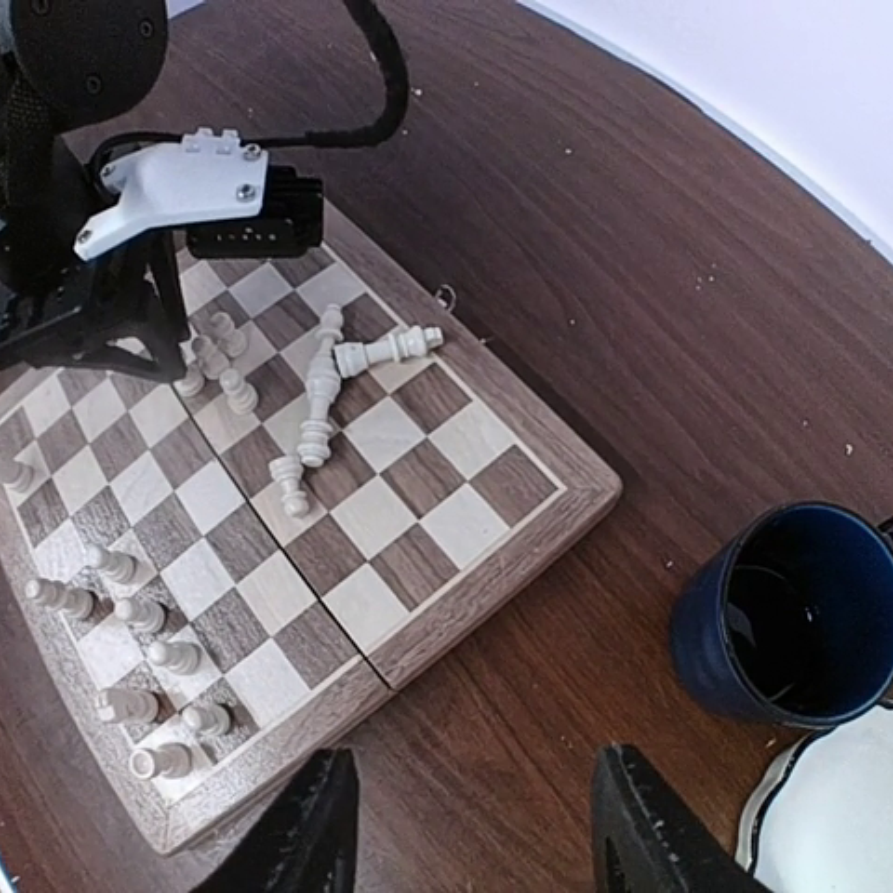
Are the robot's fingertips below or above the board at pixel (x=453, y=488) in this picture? In the picture, the robot's fingertips are below the board at pixel (x=453, y=488).
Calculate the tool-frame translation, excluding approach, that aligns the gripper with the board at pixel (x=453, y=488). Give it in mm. The alignment correction needed for the board at pixel (x=453, y=488) in the tool frame is 8 millimeters left and 51 millimeters down.
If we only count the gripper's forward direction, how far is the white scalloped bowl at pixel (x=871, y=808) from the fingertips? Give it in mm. Around 77 millimeters forward.
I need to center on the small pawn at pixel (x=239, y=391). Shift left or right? Left, judging by the image.
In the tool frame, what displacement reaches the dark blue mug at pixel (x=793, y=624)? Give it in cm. In the end effector's own frame, reaching the dark blue mug at pixel (x=793, y=624) takes a move of 15.9 centimeters right, 10.5 centimeters down and 15.3 centimeters forward.
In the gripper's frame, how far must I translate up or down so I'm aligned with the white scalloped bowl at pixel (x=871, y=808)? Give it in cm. The up/down move of the end effector in its own frame that lines it up with the white scalloped bowl at pixel (x=871, y=808) is 17.2 centimeters down.
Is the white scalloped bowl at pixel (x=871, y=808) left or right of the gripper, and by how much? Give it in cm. My estimate is 19.9 centimeters right.
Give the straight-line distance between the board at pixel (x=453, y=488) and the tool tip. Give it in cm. About 20.5 centimeters.
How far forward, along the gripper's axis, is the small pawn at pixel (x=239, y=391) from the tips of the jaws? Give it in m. 0.233 meters from the fingertips.
